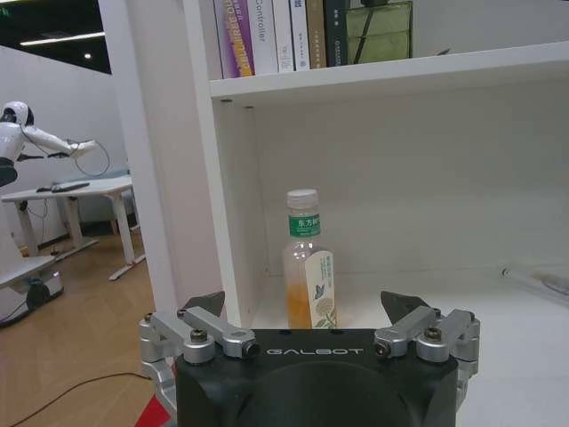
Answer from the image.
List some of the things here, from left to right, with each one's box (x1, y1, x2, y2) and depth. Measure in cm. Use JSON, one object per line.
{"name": "white desk", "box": [0, 256, 56, 289], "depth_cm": 233.3}
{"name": "white desk", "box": [2, 175, 146, 280], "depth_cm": 281.1}
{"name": "book", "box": [214, 0, 254, 78], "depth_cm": 43.6}
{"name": "book", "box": [248, 0, 278, 75], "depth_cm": 43.4}
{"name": "book", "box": [273, 0, 294, 72], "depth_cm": 43.5}
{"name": "plastic juice bottle", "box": [283, 189, 337, 329], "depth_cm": 44.5}
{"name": "book", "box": [290, 0, 310, 70], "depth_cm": 42.7}
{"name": "book", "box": [307, 0, 326, 68], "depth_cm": 43.1}
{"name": "book", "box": [325, 0, 349, 67], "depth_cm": 42.2}
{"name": "green mesh pen holder", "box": [346, 1, 413, 64], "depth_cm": 47.0}

